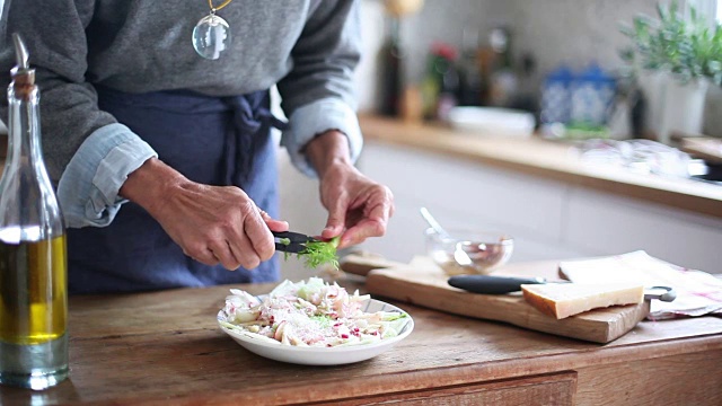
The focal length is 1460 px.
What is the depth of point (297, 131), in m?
2.028
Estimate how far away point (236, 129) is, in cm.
199.0
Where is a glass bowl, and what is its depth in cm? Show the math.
Pixel: (470, 249)
Opposite edges: (426, 249), (512, 250)
Apparent size = sqrt((512 - 426)**2 + (250 - 249)**2) = 86 px
Real size ~ 10.9 cm
Depth = focal length * real size / apparent size = 1460 * 10.9 / 86 = 185.0 cm
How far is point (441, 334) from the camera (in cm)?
165.7
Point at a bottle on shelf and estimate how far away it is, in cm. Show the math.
Pixel: (392, 70)
Opposite edges: (390, 115), (394, 17)
Apparent size = sqrt((394 - 390)**2 + (115 - 17)**2) = 98 px
Real size ~ 24.1 cm
Depth = focal length * real size / apparent size = 1460 * 24.1 / 98 = 359.0 cm
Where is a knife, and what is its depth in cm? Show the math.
Pixel: (516, 287)
Opposite edges: (448, 280), (676, 293)
Apparent size = sqrt((676 - 448)**2 + (293 - 280)**2) = 228 px
Real size ~ 27.0 cm
Depth = focal length * real size / apparent size = 1460 * 27.0 / 228 = 172.9 cm
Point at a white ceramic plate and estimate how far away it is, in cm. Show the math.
Pixel: (322, 353)
Opposite edges: (231, 337), (410, 333)
Apparent size = sqrt((410 - 231)**2 + (337 - 333)**2) = 179 px
Real size ~ 18.3 cm
Depth = focal length * real size / apparent size = 1460 * 18.3 / 179 = 149.3 cm
